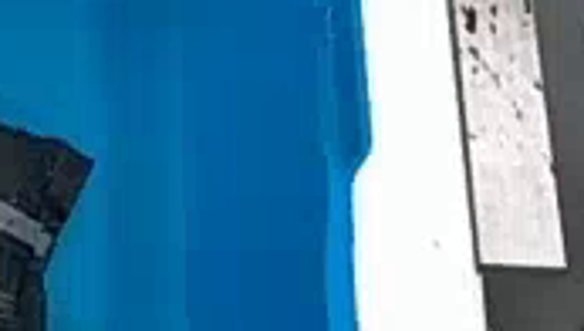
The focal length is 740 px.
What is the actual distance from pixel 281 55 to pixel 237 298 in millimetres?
89

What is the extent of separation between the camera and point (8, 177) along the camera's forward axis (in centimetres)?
20.5

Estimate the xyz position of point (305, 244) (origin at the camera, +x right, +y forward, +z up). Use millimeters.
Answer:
(3, 254, -27)

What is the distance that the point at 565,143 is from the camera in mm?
2260

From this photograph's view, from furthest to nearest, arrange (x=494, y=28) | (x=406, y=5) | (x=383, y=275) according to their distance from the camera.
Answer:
1. (x=494, y=28)
2. (x=406, y=5)
3. (x=383, y=275)

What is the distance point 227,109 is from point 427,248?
0.169m

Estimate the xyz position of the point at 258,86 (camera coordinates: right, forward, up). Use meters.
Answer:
(-0.013, 0.273, 0.029)

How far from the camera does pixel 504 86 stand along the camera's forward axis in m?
2.085

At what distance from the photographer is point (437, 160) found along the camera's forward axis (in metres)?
0.425

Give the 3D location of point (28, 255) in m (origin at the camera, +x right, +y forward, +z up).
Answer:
(-0.078, 0.207, -0.027)

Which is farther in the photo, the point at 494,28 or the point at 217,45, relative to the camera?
the point at 494,28

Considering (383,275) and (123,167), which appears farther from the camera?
(383,275)

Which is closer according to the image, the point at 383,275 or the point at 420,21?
the point at 383,275

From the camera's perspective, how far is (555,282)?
207.4cm

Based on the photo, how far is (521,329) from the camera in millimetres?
1920

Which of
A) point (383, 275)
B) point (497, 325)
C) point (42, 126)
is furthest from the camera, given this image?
point (497, 325)

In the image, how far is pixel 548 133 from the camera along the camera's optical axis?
2.199 metres

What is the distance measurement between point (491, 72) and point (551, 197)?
0.386 metres

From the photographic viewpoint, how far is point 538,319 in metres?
1.977

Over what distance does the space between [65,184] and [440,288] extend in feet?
0.786

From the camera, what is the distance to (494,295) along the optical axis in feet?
6.107

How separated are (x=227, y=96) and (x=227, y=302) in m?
0.077

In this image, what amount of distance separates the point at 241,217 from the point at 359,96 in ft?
0.196
